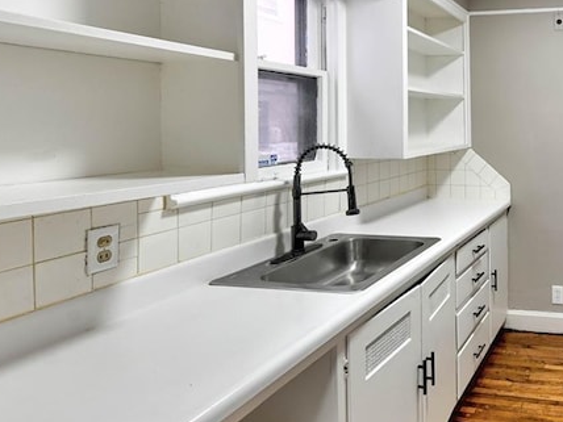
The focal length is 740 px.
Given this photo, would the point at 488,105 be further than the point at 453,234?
Yes

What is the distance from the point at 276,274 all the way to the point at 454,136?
8.62 feet

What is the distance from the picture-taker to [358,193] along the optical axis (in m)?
3.62

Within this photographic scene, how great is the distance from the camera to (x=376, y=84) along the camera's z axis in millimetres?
3335

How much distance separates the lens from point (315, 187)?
3117 millimetres

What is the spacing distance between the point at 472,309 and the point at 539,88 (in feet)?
6.24

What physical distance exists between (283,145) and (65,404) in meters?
1.82

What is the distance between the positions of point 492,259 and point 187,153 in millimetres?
2679

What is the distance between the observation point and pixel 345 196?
11.2 ft

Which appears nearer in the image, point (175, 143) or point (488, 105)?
point (175, 143)

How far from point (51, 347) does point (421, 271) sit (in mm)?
1326

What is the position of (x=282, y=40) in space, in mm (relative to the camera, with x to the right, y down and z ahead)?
(3, -690, 2989)

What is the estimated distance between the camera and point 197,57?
1737mm

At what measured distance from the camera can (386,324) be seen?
2.19 m

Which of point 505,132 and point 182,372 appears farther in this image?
point 505,132

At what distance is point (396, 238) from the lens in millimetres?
3100

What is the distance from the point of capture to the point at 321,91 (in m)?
3.28

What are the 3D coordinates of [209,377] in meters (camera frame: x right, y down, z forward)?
(-0.14, 0.32, 1.43)

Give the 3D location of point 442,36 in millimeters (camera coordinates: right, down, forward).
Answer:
(1034, -1123, 4732)

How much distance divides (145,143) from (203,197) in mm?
339

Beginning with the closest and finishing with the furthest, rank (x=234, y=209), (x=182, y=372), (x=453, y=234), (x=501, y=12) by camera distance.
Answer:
(x=182, y=372) < (x=234, y=209) < (x=453, y=234) < (x=501, y=12)

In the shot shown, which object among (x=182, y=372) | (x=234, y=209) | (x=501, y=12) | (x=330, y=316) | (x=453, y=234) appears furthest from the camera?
(x=501, y=12)

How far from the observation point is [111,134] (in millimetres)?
1864
